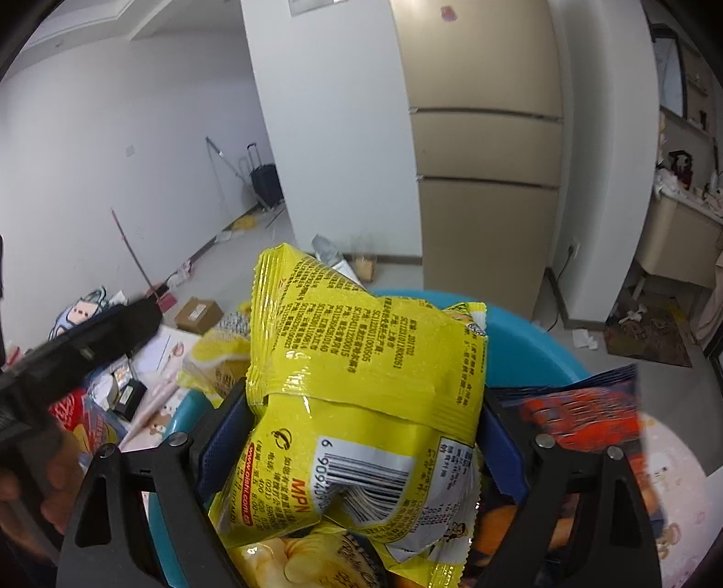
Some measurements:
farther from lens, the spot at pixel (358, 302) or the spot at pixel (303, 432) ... The spot at pixel (358, 302)
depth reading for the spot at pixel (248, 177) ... 292.7 centimeters
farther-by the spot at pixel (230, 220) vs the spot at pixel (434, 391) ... 277.7 centimeters
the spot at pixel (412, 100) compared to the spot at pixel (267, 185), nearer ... The spot at pixel (412, 100)
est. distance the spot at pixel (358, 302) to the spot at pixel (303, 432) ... 4.3 centimeters
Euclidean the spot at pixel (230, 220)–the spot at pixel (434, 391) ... 326.3 centimeters
